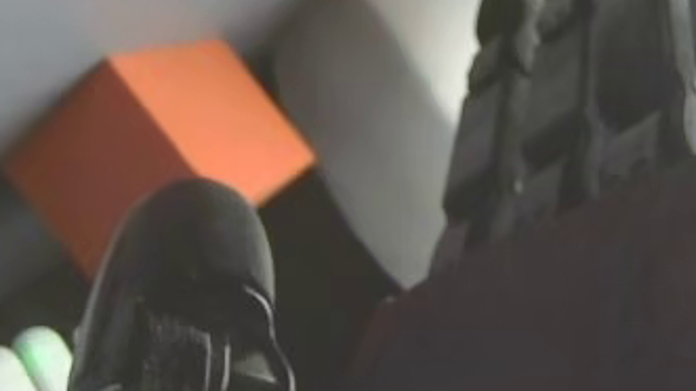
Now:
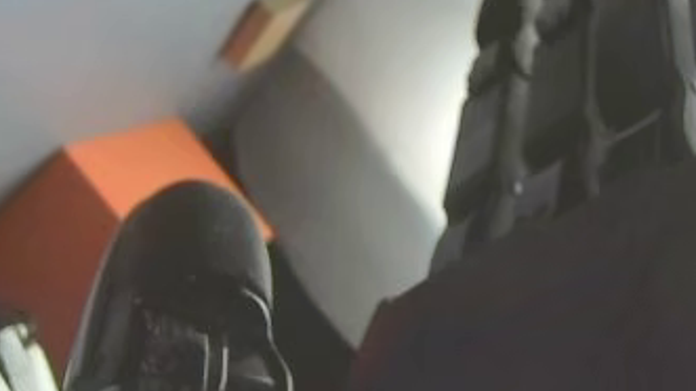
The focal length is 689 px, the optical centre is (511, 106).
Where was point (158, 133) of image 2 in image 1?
[202, 52]
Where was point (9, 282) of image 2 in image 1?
[56, 193]
